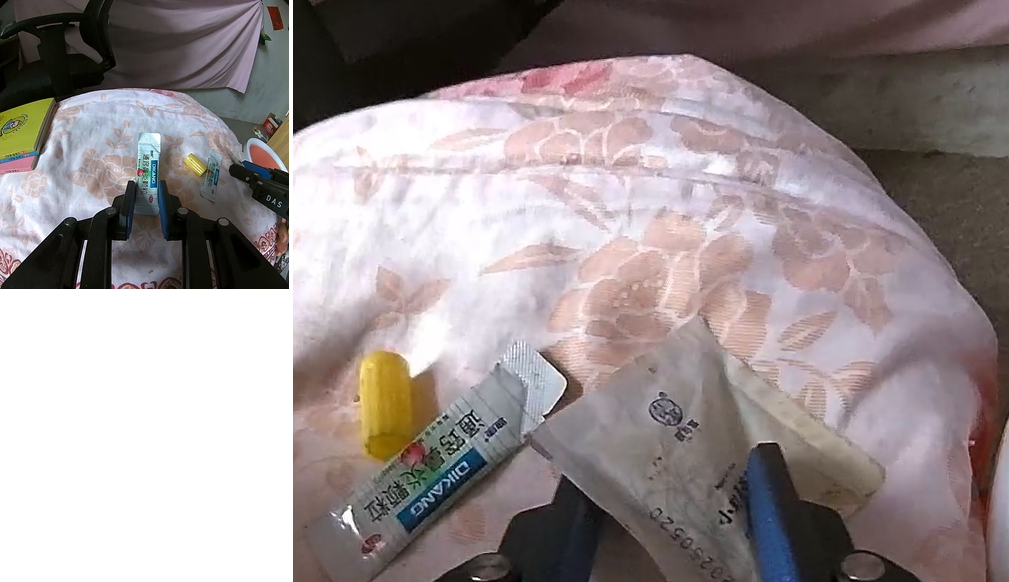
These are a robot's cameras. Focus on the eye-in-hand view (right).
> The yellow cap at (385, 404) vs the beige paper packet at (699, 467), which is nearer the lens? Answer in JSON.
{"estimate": "beige paper packet"}
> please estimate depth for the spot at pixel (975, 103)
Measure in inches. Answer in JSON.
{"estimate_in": 35.9}
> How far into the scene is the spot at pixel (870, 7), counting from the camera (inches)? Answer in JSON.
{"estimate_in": 30.2}
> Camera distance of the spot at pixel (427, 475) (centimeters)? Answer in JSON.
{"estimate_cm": 12.5}
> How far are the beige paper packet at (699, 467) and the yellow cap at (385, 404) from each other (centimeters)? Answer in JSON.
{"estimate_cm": 8.7}
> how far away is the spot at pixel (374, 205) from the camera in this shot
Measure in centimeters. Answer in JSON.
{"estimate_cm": 19.1}
